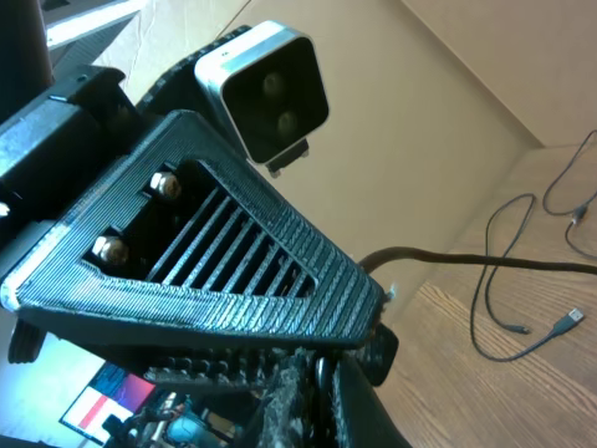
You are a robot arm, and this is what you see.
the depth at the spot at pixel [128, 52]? 32 inches
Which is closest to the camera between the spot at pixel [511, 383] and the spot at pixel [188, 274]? The spot at pixel [188, 274]
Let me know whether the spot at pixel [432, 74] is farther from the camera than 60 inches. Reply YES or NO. NO
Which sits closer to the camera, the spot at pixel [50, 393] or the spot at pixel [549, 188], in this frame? The spot at pixel [549, 188]
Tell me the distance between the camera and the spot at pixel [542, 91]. 26 inches
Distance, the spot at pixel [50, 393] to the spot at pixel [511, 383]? 121 inches
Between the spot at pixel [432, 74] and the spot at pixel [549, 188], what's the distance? 13 inches
